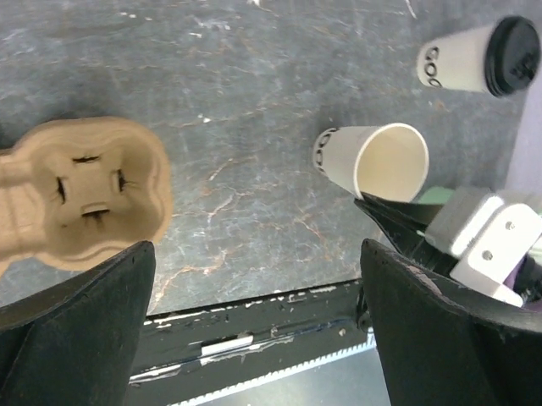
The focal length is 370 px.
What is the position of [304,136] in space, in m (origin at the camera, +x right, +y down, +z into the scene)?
(0.039, -0.079, 0.437)

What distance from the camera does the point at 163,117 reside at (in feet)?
1.129

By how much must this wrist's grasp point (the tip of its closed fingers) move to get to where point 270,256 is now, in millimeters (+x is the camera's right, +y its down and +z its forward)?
(5, 48, 304)

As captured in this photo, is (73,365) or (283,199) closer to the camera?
(73,365)

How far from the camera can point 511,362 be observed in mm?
61

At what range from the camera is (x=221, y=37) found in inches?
13.99

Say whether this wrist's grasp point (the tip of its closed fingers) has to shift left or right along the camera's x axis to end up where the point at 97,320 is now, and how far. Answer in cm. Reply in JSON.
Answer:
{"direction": "left", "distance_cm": 4.0}

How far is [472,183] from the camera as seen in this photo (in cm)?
65.6

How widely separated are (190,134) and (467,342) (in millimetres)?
327

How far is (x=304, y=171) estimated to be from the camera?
0.450m

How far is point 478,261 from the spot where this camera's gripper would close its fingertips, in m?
0.130

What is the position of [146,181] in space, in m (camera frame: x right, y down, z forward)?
(-0.095, -0.017, 0.279)

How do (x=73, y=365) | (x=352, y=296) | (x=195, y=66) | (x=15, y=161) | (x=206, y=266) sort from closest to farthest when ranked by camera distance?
(x=73, y=365)
(x=15, y=161)
(x=195, y=66)
(x=206, y=266)
(x=352, y=296)

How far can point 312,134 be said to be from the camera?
44.2 cm

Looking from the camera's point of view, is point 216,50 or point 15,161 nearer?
point 15,161

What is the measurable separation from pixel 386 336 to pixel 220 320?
1.133ft

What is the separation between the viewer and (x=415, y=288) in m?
0.098

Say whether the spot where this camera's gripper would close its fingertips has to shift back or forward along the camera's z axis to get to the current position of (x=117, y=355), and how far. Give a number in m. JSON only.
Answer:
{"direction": "back", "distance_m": 0.041}

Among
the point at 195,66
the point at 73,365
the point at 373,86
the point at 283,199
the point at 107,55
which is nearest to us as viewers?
the point at 73,365

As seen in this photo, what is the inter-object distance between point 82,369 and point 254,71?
0.346 m

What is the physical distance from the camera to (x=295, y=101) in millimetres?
418

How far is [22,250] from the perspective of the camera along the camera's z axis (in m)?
0.241

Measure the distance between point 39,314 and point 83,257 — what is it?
0.204 m

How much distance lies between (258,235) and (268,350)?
0.166 m

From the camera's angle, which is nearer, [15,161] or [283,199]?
[15,161]

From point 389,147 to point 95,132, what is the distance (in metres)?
0.306

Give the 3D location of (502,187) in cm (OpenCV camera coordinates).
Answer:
(45.0, -3.0, 71.9)
